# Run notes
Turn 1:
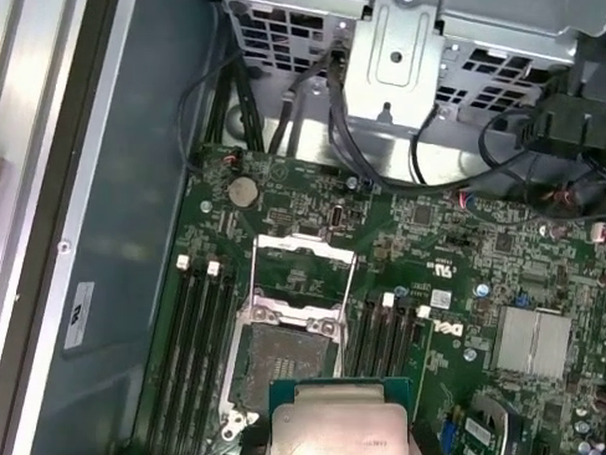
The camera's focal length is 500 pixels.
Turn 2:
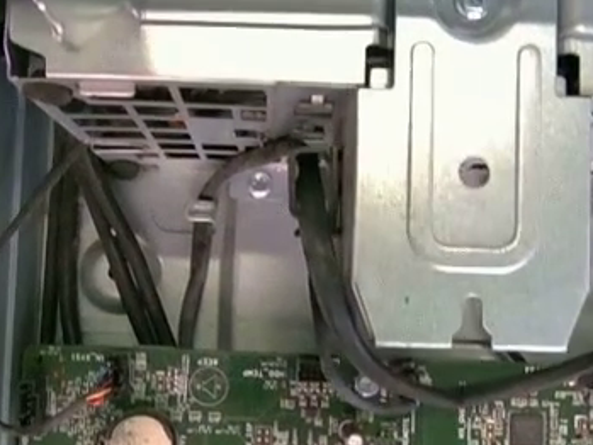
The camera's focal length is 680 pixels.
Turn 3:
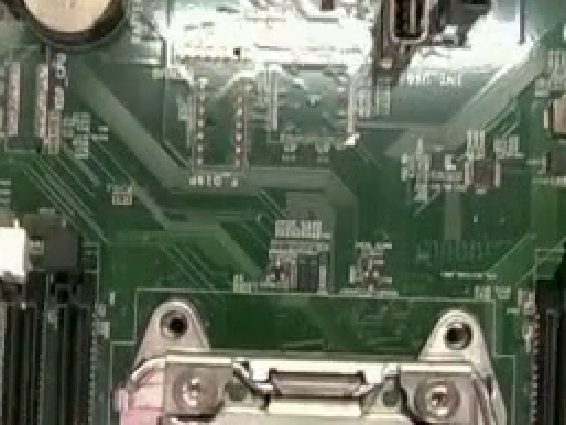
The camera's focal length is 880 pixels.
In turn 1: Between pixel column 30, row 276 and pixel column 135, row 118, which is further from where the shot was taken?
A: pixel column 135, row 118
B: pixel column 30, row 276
A: pixel column 135, row 118
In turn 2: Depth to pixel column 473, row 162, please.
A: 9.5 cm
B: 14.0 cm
B: 14.0 cm
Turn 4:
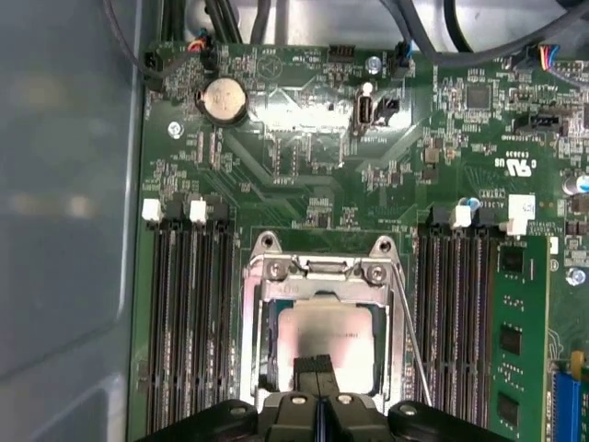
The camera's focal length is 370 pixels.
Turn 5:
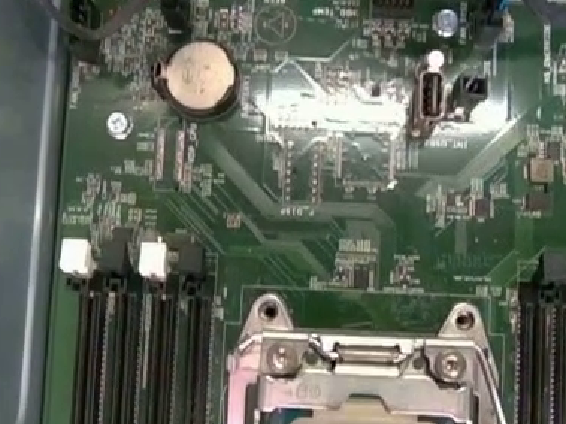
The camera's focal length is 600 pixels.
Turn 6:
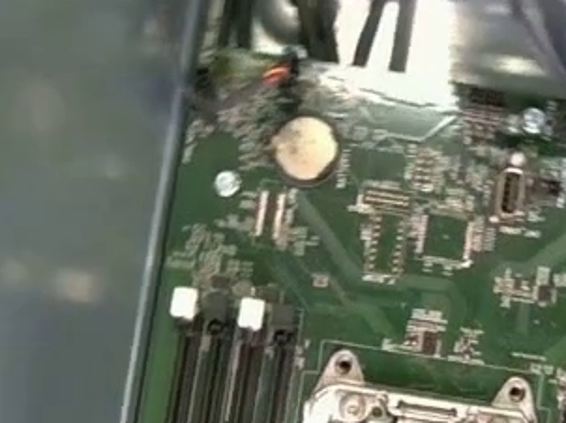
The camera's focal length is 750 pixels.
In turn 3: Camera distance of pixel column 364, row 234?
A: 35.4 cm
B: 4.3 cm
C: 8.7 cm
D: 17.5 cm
D: 17.5 cm
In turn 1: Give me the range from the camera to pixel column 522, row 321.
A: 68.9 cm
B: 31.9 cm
B: 31.9 cm
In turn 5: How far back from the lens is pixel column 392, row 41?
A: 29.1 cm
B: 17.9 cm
B: 17.9 cm
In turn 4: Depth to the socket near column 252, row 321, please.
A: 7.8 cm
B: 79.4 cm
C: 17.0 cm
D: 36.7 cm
C: 17.0 cm
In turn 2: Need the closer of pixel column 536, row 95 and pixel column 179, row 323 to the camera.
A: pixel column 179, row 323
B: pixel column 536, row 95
B: pixel column 536, row 95
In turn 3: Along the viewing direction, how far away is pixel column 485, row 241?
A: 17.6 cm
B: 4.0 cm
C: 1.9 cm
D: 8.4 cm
A: 17.6 cm
